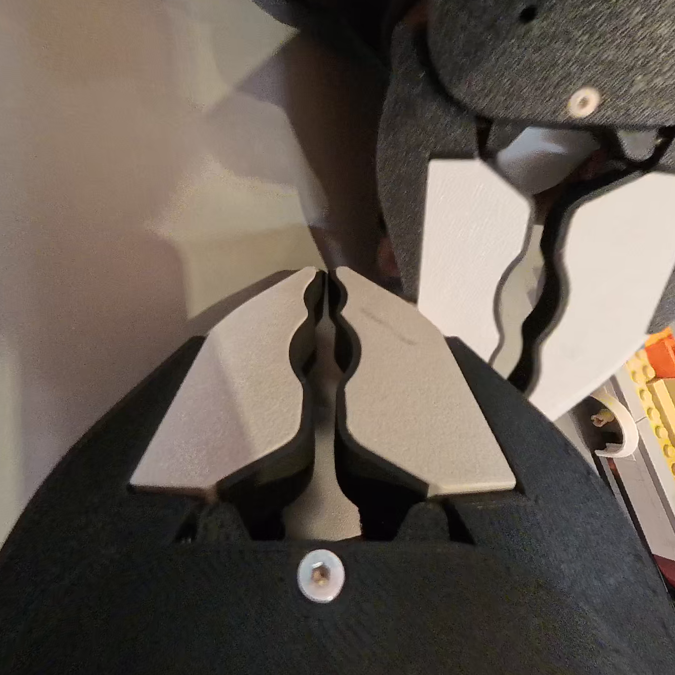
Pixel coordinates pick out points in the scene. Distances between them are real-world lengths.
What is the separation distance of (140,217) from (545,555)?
143 millimetres

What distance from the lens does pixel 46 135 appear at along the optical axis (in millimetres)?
126

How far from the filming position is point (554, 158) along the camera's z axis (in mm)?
121

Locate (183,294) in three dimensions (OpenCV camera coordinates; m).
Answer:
(-0.054, -0.016, 0.136)

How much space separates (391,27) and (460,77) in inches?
2.51

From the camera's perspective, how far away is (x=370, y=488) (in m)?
0.075

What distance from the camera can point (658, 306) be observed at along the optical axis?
0.105m

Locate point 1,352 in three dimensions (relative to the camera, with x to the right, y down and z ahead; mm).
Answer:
(-99, 3, 116)

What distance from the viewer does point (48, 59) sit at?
0.424ft

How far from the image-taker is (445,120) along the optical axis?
96mm

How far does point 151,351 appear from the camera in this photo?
0.428 ft

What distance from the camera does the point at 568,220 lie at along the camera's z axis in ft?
0.329

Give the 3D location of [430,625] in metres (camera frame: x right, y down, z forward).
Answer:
(0.010, 0.032, 0.050)

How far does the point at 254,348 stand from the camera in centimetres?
9.3

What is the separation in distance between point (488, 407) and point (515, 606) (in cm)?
3.5

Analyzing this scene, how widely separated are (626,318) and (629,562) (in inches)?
2.77
